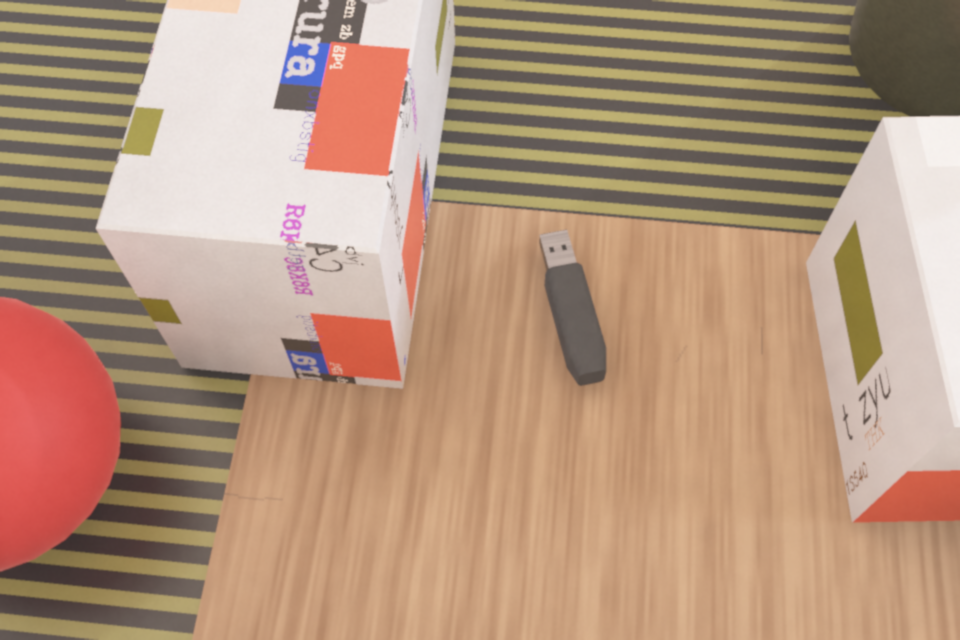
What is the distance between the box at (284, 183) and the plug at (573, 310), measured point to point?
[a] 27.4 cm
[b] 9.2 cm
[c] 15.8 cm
b
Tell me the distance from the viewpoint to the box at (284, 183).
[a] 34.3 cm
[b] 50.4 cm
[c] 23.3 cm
c
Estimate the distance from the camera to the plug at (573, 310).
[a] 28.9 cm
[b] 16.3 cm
a
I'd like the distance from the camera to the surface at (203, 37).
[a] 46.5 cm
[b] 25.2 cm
b
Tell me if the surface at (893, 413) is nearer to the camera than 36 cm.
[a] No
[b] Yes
b
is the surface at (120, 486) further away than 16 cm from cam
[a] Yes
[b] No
a
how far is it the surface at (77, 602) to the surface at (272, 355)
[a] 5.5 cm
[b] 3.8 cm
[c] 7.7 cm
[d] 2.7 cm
c
